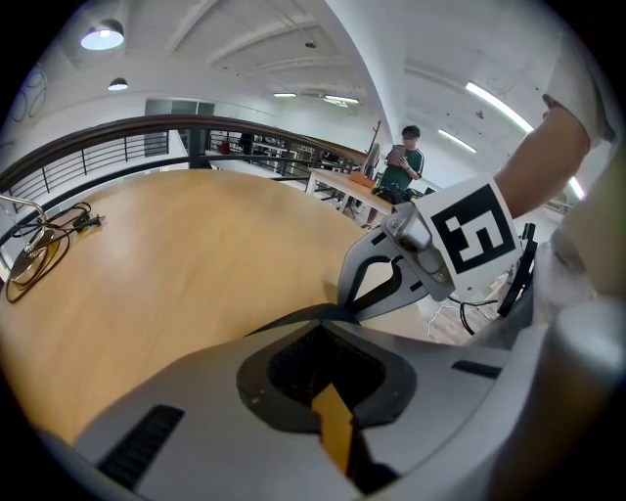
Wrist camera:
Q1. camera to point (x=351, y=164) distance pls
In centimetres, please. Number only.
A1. 263.3

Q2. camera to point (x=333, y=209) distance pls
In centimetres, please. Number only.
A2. 51.0

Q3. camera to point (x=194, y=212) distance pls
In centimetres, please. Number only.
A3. 26.0

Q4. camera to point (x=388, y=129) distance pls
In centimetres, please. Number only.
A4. 292.4

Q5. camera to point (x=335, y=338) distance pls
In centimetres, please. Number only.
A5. 8.8

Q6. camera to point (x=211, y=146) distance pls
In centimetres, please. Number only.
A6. 385.5

